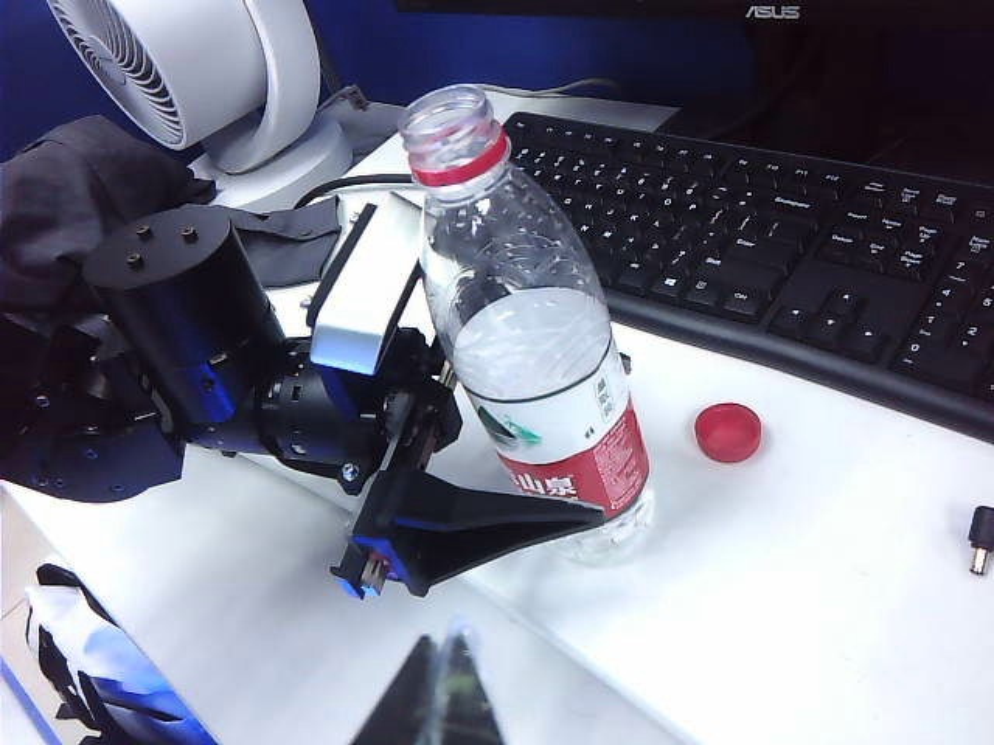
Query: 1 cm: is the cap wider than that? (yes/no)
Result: Yes
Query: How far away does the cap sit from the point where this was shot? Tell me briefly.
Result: The cap sits 36.4 cm from the camera.
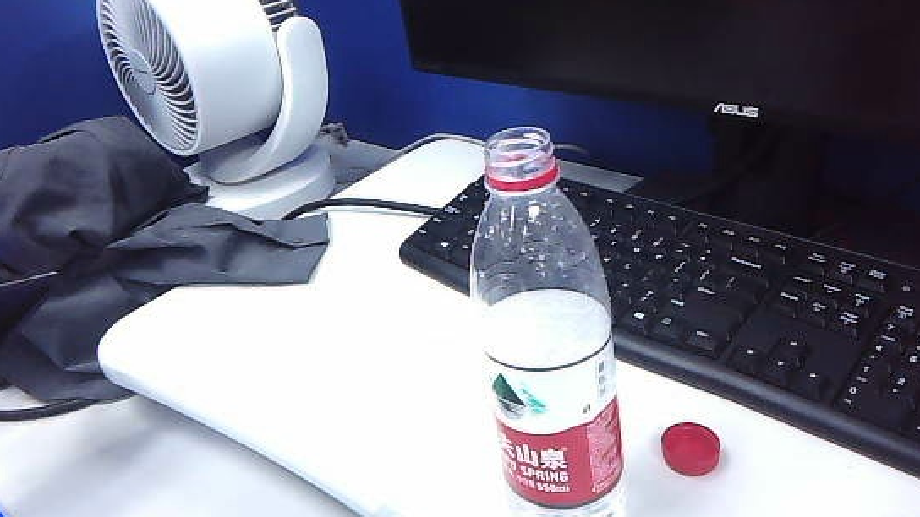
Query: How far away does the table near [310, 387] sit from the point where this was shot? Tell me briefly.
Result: The table sits 55.0 cm from the camera.
